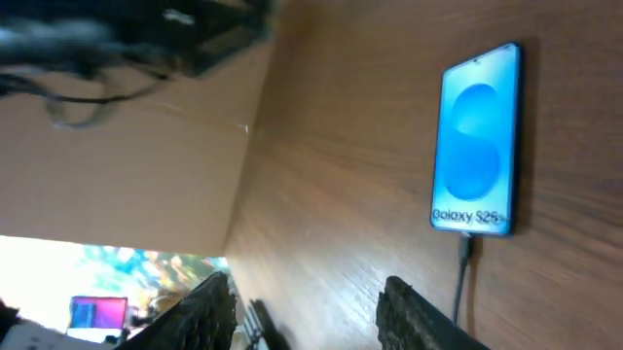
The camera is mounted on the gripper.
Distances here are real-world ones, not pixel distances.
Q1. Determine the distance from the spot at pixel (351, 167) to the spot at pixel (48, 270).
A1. roughly 244.5 centimetres

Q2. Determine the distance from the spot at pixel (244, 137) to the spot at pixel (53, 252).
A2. roughly 194.2 centimetres

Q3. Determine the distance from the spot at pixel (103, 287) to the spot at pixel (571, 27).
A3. roughly 267.4 centimetres

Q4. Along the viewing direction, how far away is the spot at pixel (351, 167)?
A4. That's 44.0 centimetres.

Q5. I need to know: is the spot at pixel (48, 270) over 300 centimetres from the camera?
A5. No.

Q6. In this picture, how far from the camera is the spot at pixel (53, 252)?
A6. It's roughly 202.4 centimetres from the lens.

